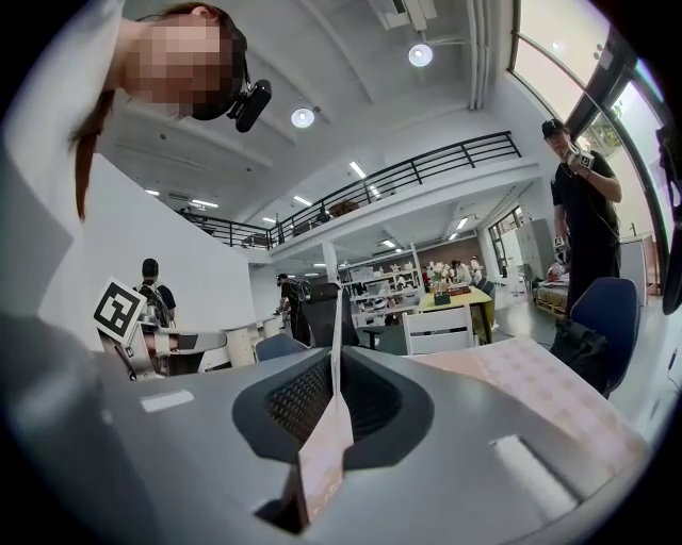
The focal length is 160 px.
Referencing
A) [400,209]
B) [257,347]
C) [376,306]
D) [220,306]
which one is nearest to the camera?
[257,347]

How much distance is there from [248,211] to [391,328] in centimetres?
738.4

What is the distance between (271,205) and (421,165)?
6073 millimetres

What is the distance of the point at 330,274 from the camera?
13.357 feet

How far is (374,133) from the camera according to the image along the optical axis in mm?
3712

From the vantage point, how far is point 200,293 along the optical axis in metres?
2.21

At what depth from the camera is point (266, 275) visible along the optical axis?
6.17 meters

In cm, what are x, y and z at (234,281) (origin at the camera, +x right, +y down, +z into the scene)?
(-205.2, 24.0, 284.1)

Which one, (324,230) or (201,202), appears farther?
(201,202)

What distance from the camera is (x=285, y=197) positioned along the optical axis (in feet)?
20.74

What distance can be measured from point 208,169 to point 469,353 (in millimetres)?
7527

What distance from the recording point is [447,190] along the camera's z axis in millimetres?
2703

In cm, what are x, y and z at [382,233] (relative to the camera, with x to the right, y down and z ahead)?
(136.0, -114.0, 495.3)

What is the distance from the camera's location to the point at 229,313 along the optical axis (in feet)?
8.39

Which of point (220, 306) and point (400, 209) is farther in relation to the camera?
point (400, 209)

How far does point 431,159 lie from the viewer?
307.8 cm

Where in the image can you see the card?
(333,367)

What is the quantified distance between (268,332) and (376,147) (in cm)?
568.3
